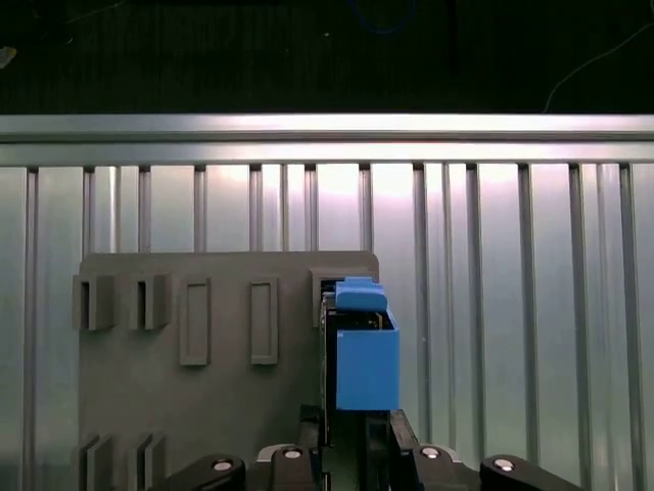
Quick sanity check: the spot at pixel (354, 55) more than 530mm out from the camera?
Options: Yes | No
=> Yes
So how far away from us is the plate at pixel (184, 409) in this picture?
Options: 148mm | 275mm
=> 275mm
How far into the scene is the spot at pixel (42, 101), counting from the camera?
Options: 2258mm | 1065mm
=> 1065mm
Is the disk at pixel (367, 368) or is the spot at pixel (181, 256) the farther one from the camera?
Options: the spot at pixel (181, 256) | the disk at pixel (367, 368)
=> the spot at pixel (181, 256)
